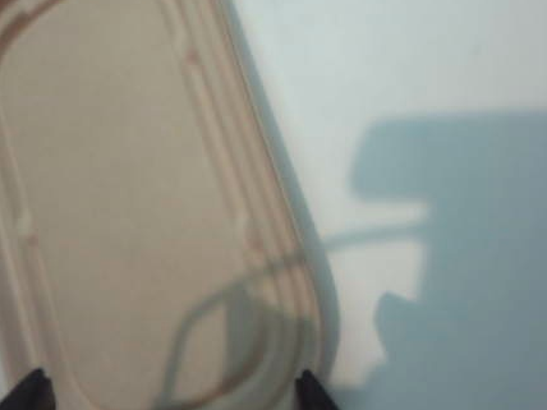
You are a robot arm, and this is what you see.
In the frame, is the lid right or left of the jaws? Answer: Left
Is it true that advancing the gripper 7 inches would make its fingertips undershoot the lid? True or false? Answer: False
